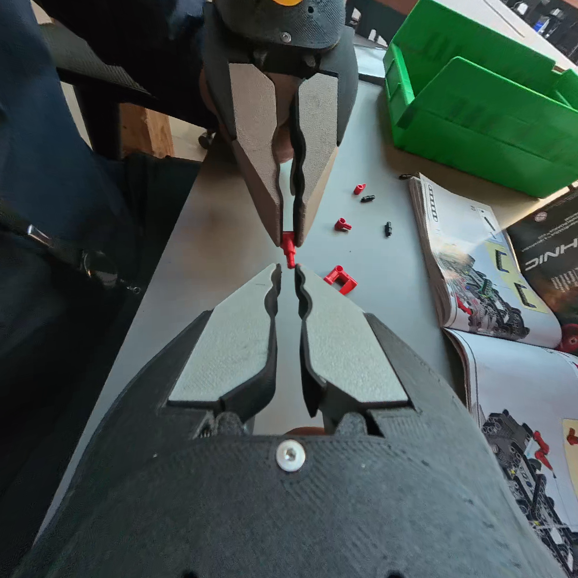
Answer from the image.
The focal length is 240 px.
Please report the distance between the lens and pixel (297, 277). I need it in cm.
12.5 cm.

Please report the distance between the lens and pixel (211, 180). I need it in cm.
22.1 cm.

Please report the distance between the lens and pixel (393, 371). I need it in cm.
7.2 cm.

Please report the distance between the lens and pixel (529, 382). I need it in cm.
18.9 cm.

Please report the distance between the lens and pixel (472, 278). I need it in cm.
23.6 cm.

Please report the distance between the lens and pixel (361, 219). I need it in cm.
25.2 cm.

